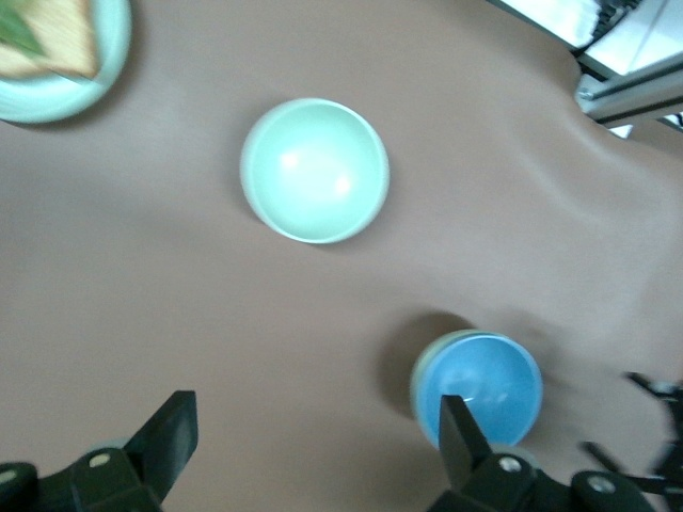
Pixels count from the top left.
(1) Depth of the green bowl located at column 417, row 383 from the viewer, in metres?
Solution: Depth: 0.437 m.
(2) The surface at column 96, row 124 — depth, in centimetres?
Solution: Close to 41.7 cm.
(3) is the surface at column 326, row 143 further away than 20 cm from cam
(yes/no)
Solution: yes
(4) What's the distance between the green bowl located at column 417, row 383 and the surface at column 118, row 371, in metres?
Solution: Looks like 0.325 m.
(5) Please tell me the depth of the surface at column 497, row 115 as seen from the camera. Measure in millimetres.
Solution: About 461 mm from the camera.
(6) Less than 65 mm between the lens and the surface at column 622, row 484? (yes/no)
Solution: no
